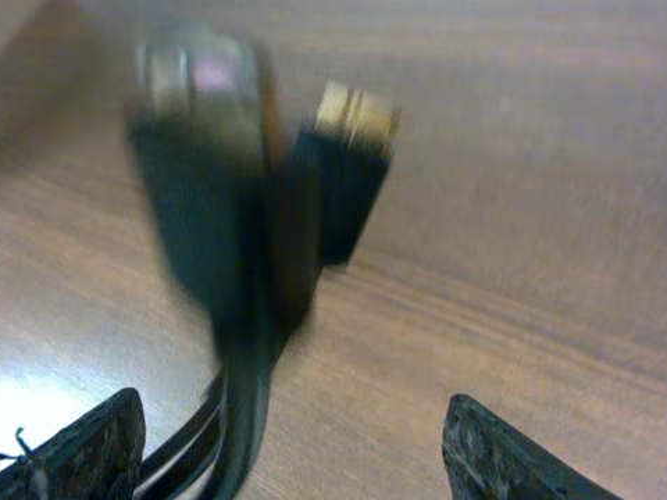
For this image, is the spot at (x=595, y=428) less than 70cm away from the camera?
Yep.
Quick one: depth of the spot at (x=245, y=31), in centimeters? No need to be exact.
61cm.
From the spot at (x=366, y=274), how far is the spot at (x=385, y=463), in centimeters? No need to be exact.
15cm.
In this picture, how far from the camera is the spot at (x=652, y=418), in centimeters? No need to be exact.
30cm.
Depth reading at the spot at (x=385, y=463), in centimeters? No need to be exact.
33cm.
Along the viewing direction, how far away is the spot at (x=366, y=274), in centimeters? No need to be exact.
40cm.
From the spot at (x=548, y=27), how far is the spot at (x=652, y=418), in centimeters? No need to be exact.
38cm.
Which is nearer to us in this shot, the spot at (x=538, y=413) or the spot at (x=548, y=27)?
The spot at (x=538, y=413).
